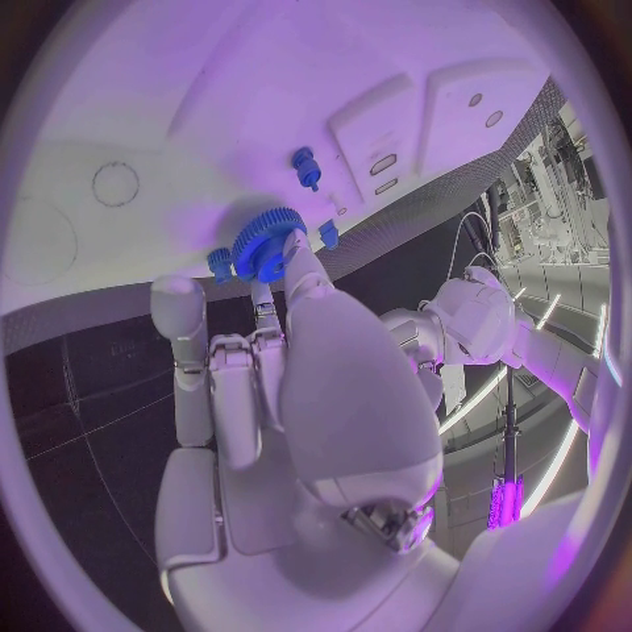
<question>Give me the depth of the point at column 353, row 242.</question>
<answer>334 mm</answer>
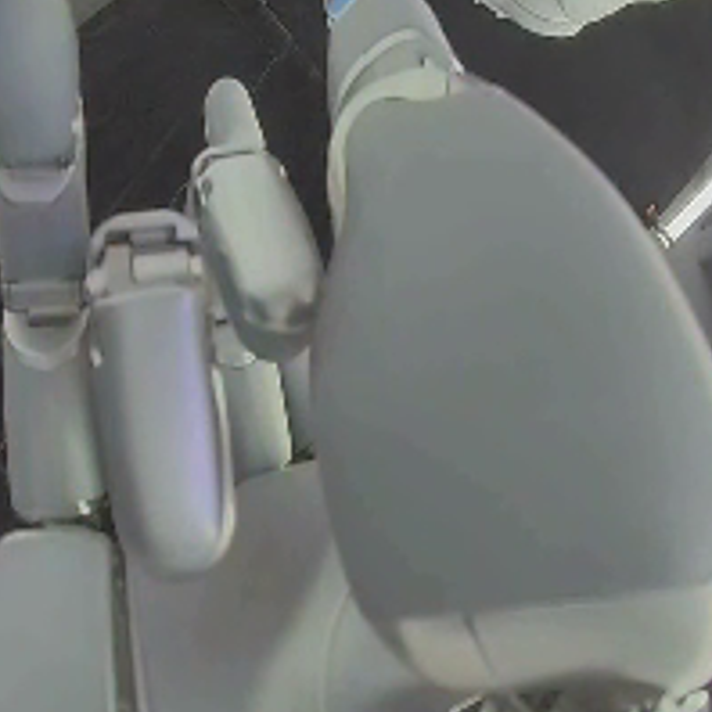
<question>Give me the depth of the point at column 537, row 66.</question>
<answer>981 mm</answer>
